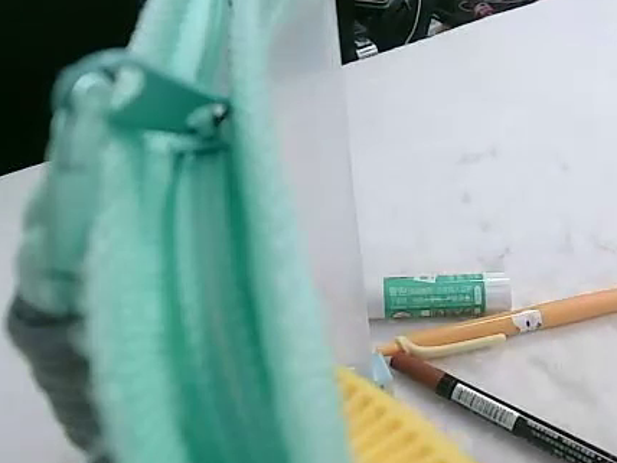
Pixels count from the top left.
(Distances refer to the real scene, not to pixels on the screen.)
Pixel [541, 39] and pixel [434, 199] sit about 213 mm from each other.
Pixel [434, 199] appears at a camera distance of 385 mm.
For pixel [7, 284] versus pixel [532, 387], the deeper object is pixel [7, 284].
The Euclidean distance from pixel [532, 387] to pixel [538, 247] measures 90 mm.
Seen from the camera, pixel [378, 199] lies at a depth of 392 mm.
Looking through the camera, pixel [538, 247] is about 344 mm away.
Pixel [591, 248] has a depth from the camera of 339 mm.
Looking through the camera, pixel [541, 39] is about 512 mm away.
